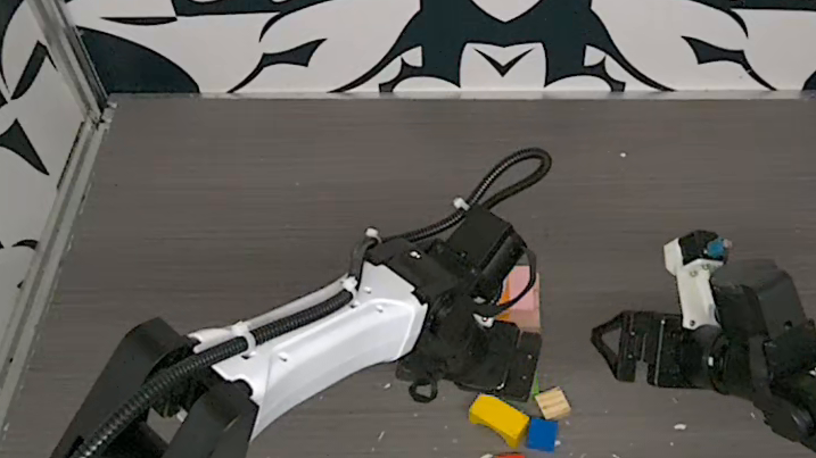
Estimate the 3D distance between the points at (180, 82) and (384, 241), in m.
0.713
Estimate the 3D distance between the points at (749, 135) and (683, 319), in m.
0.538
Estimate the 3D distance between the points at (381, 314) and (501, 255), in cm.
17.0
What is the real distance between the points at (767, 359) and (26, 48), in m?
0.978
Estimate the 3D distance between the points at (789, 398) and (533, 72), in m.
0.698
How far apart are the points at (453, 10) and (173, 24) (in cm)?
38.4
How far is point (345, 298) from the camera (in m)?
0.584
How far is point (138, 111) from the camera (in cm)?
125.7
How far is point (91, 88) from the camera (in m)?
1.237
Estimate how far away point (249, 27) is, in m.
1.189
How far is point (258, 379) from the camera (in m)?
0.503
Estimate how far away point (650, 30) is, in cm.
120.0
